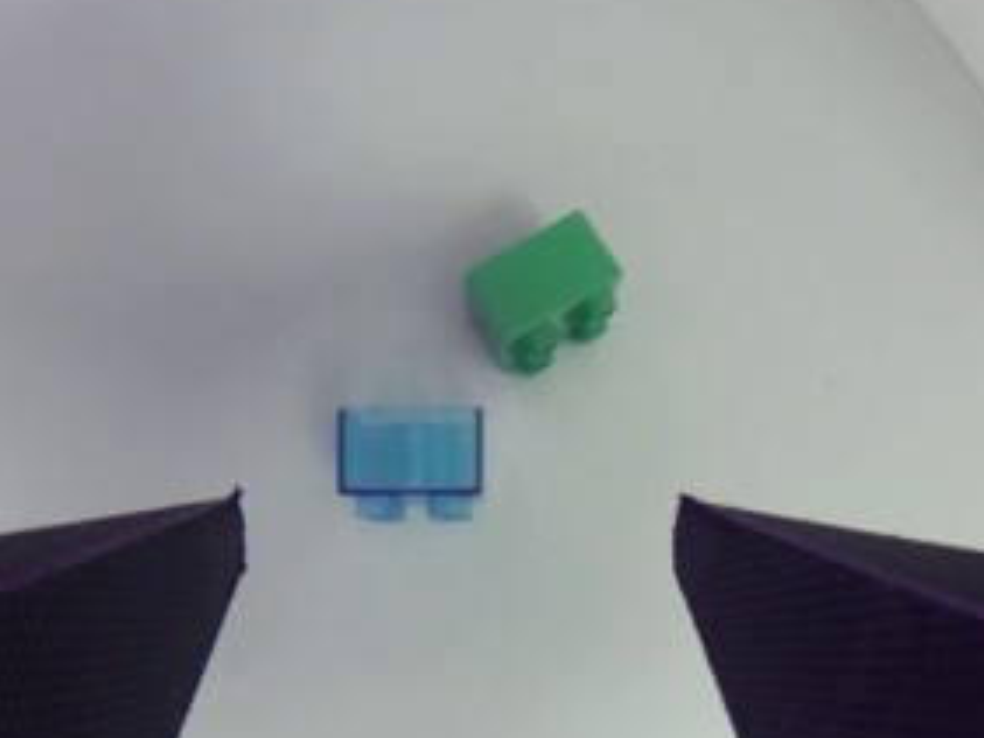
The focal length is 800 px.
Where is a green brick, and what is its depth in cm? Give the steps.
Location: (548, 295)
Opposite edges: (482, 334), (612, 253)
Apparent size = √((612 - 482)² + (334 - 253)²) = 153 px
Real size ≈ 3.5 cm
Depth = focal length · real size / apparent size = 800 · 3.5 / 153 = 18.3 cm
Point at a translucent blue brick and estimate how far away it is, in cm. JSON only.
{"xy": [418, 452], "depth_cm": 17.0}
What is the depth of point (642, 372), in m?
0.204
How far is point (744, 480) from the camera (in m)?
0.195
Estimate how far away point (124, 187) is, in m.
0.226
